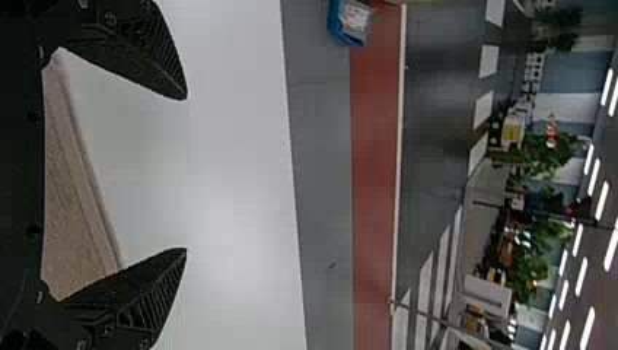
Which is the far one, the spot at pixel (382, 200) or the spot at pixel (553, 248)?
The spot at pixel (553, 248).
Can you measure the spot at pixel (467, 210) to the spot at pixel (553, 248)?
Approx. 25.2 ft.
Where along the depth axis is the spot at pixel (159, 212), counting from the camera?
Approx. 0.9 ft.
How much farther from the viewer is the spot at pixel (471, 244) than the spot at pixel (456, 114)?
Approx. 9.2 ft.
